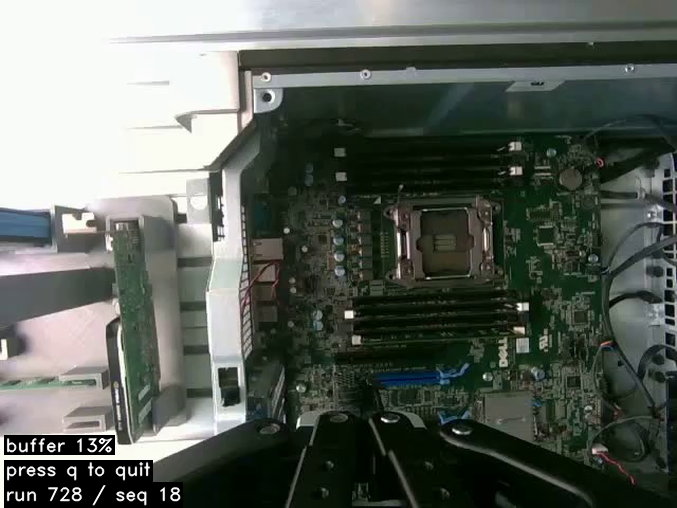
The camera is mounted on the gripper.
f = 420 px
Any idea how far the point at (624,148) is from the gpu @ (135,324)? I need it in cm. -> 44.6 centimeters
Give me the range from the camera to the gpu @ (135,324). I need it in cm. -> 31.0 centimeters
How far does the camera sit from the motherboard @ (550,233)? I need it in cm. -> 36.4 centimeters
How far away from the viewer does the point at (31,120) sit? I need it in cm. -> 36.6 centimeters
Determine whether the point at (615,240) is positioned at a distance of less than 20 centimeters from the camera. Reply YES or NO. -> NO
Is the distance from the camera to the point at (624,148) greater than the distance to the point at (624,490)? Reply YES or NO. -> YES
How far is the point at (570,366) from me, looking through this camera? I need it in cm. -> 36.9 centimeters
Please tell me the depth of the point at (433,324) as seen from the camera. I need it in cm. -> 36.0 centimeters
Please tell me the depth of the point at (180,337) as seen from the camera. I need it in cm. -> 37.2 centimeters
